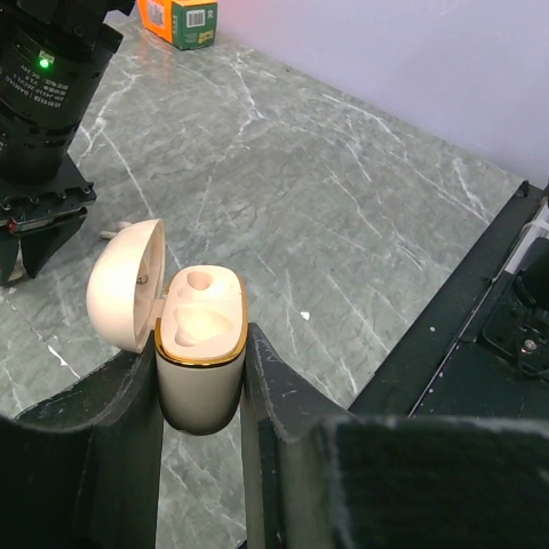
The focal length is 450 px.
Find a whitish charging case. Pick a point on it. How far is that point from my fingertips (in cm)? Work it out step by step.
Where the fingertips would meet: at (208, 330), depth ~ 14.9 cm
Whitish charging case: at (198, 323), depth ~ 12.0 cm
Ahead = object depth - fingertip depth = 12.0 - 14.9 = -2.9 cm
Right of the fingertips ~ -0.1 cm
Down from the fingertips ~ -0.5 cm
Total distance = sqrt(ahead**2 + right**2 + down**2) = sqrt((-2.9)**2 + (-0.1)**2 + (-0.5)**2) = 2.9 cm
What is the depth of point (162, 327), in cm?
11.4
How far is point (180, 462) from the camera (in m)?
0.288
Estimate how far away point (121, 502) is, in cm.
7.4
